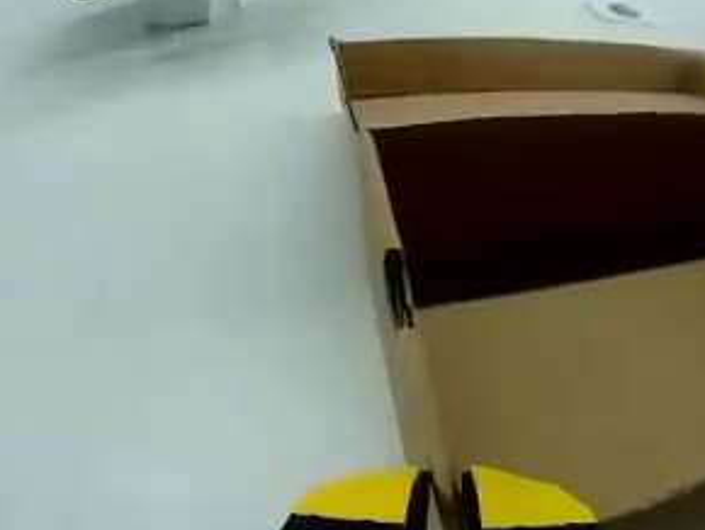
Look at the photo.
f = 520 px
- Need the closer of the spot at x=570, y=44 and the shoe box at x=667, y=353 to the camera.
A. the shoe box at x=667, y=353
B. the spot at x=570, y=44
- A. the shoe box at x=667, y=353
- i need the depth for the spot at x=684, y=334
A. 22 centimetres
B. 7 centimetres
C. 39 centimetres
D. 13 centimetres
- A. 22 centimetres
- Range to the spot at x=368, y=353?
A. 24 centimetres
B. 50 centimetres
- A. 24 centimetres
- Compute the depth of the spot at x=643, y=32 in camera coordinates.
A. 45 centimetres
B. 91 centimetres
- A. 45 centimetres
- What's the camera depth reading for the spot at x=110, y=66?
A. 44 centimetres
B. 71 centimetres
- A. 44 centimetres
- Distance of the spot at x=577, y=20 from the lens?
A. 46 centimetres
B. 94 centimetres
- A. 46 centimetres
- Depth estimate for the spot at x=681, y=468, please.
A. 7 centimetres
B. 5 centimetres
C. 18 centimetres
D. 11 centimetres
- C. 18 centimetres
